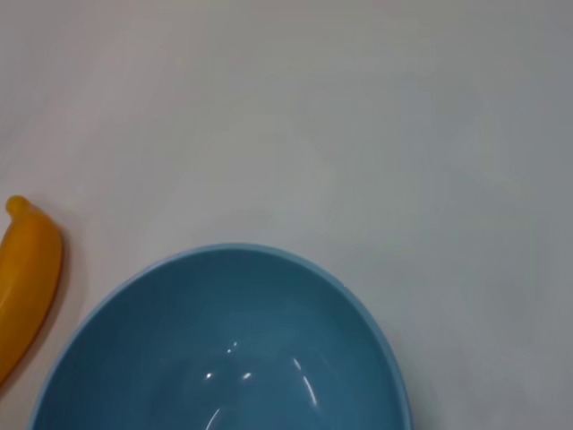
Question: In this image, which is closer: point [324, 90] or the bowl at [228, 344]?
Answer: The bowl at [228, 344].

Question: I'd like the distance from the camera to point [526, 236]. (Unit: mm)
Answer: 265 millimetres.

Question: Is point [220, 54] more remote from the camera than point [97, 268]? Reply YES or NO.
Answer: YES.

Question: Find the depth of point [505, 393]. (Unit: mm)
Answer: 237 millimetres.

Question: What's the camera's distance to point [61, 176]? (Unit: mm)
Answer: 367 millimetres.

